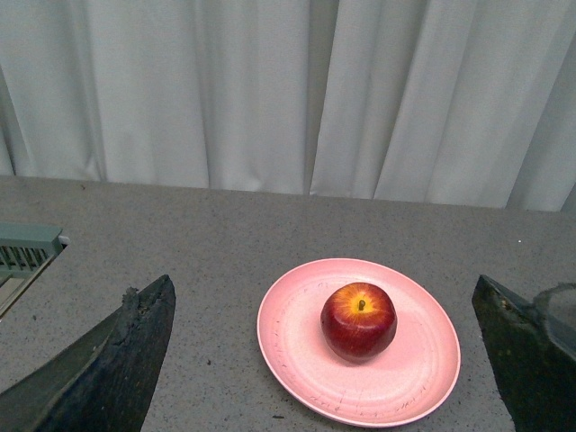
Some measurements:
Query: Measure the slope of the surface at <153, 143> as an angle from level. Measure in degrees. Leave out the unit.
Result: 89
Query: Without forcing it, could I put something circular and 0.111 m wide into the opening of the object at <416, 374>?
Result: yes
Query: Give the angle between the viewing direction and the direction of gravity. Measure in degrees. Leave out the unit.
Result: 57
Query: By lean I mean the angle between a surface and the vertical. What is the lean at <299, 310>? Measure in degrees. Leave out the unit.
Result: 82
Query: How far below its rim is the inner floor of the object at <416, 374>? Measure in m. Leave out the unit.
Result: 0.024
